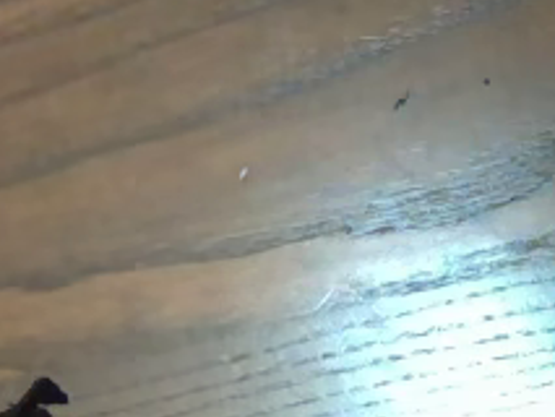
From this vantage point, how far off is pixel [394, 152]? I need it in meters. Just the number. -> 0.17
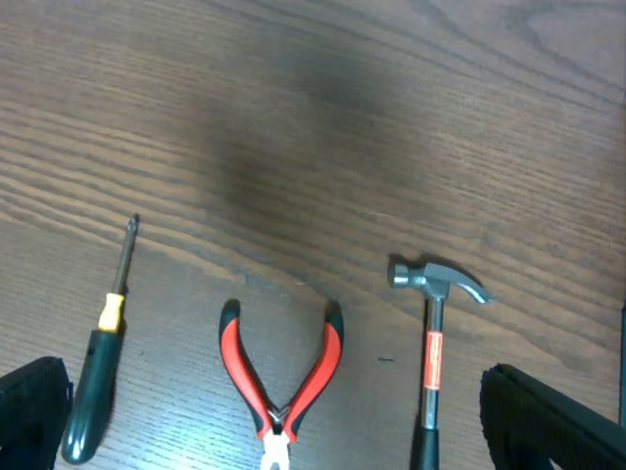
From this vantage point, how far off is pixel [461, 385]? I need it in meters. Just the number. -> 0.29
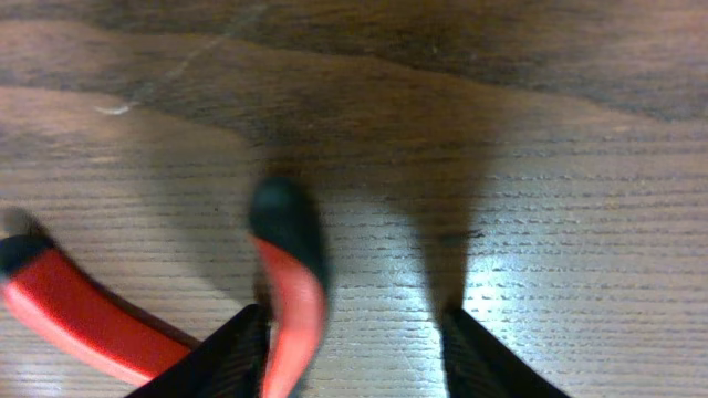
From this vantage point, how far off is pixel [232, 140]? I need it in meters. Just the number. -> 0.07
